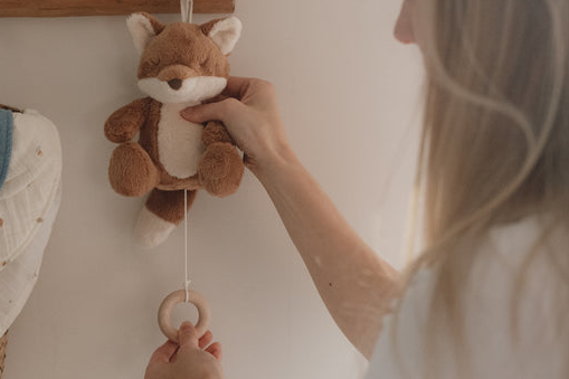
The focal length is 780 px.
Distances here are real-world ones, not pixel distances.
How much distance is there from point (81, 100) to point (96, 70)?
1.8 inches

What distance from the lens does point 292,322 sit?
3.58 feet

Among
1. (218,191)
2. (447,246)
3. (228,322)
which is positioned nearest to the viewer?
(447,246)

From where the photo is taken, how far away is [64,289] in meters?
1.07

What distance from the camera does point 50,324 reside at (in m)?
1.08

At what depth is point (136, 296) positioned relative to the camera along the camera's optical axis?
1075 mm

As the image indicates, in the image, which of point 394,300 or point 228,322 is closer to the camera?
point 394,300

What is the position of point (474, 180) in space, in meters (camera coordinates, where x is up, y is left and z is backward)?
(0.01, -0.14, -0.60)

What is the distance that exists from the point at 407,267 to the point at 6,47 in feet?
2.25

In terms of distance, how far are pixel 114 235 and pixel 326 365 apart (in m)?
0.35

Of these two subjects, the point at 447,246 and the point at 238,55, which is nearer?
the point at 447,246

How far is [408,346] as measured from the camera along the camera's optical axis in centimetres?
57

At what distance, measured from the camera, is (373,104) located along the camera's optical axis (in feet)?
3.53

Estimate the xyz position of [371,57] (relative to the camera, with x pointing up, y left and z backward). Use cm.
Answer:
(18, -12, -107)

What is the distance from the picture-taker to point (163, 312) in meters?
1.00

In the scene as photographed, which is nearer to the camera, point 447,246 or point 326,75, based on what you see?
point 447,246

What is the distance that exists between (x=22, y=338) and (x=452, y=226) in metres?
0.72

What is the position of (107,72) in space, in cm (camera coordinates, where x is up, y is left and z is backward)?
(16, 24, -104)

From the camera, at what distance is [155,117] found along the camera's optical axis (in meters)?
0.95

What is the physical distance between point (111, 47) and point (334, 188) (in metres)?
0.36

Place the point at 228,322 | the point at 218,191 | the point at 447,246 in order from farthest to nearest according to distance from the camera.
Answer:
the point at 228,322, the point at 218,191, the point at 447,246

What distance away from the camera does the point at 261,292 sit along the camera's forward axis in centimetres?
108

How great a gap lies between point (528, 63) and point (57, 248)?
0.71 meters
